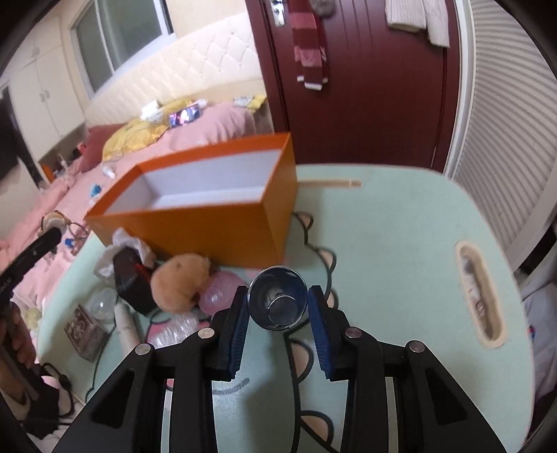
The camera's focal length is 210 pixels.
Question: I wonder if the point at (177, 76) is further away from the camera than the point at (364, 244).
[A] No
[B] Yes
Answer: [B]

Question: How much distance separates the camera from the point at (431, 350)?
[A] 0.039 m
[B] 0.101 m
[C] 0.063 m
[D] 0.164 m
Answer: [B]

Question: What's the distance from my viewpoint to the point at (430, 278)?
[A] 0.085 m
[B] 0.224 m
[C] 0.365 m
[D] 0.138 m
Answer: [D]

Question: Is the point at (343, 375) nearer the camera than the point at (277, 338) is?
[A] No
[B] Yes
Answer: [B]

